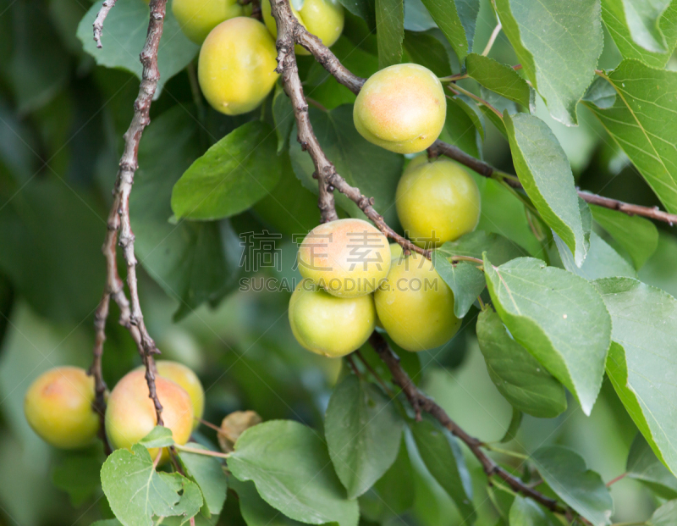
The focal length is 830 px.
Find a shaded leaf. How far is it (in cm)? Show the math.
Location: (555, 322)
Edges: (486, 257), (601, 384)
Apparent size = √((601 − 486)² + (384 − 257)²) = 171 px
True size ≈ 6.2 cm
Distance = focal length × true size / apparent size = 830 × 6.2 / 171 = 30.1 cm
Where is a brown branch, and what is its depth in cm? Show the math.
Location: (452, 426)
Edges: (369, 341), (562, 512)
Apparent size = √((562 − 369)² + (512 − 341)²) = 258 px
True size ≈ 12.5 cm
Distance = focal length × true size / apparent size = 830 × 12.5 / 258 = 40.2 cm
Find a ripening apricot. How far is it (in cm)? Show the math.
Location: (237, 65)
Edges: (228, 114), (246, 17)
Apparent size = √((246 − 228)² + (114 − 17)²) = 99 px
True size ≈ 4.5 cm
Distance = focal length × true size / apparent size = 830 × 4.5 / 99 = 37.7 cm
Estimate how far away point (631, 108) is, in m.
0.35
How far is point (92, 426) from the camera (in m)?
0.43
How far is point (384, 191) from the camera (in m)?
0.39
